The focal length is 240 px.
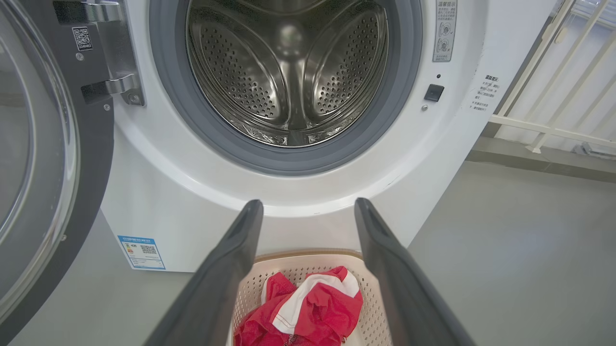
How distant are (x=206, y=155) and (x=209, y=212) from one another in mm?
105

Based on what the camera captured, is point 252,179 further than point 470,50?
Yes

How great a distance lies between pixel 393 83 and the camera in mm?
330

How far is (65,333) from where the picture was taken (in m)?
0.346

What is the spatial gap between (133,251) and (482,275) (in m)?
0.941

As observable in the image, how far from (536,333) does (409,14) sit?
855mm

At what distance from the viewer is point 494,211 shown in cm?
103.8

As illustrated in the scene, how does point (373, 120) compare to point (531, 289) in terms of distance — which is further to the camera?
point (531, 289)

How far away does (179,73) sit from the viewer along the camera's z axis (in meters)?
0.305

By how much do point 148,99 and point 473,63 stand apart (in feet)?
1.416

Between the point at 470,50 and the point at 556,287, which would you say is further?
the point at 556,287

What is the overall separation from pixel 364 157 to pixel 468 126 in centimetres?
15.3

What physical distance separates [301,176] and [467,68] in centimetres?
28.3

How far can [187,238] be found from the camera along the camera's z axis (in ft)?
1.457

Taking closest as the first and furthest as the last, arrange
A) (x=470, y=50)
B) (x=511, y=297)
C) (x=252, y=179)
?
(x=470, y=50), (x=252, y=179), (x=511, y=297)

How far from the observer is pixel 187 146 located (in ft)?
1.215

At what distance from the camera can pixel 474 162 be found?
133.2 centimetres

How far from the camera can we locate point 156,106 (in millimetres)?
323

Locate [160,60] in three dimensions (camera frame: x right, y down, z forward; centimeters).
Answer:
(-18.8, -15.6, 29.0)

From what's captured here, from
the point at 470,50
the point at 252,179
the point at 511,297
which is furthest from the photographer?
the point at 511,297

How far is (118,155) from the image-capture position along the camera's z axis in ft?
1.108

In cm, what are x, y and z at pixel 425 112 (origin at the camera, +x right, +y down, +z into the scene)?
(17.3, -10.5, 34.5)

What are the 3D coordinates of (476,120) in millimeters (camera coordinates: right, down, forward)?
(238, -89, 326)
